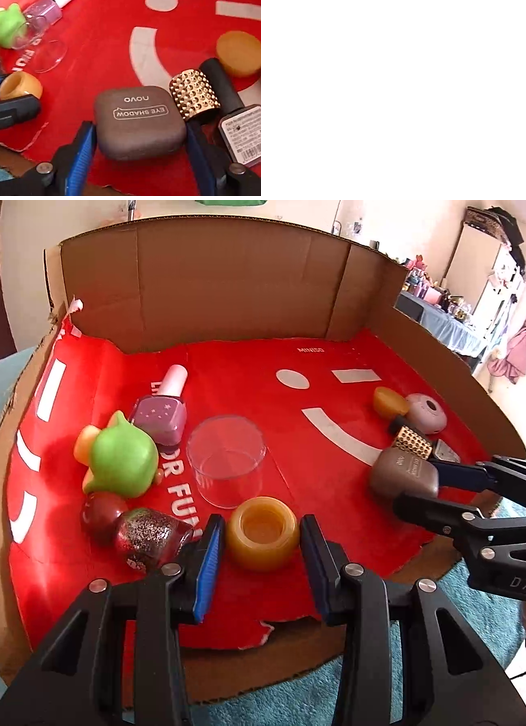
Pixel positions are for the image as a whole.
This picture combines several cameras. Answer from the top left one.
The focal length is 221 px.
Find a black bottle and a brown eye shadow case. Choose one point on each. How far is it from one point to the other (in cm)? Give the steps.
Black bottle: pixel (243, 126), depth: about 11.2 cm
Brown eye shadow case: pixel (139, 123), depth: about 10.9 cm
Offset in the image plane: about 5.9 cm
Depth offset = 11.2 - 10.9 = 0.3 cm
Straight-line distance = sqrt(offset in the image plane^2 + depth offset^2) = sqrt(5.9^2 + 0.3^2) = 5.9 cm
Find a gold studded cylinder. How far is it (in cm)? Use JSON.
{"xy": [195, 94], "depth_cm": 12.8}
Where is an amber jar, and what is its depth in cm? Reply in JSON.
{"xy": [20, 84], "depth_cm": 14.4}
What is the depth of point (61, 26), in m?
0.213
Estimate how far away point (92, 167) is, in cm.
12.6
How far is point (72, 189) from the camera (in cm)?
7.2
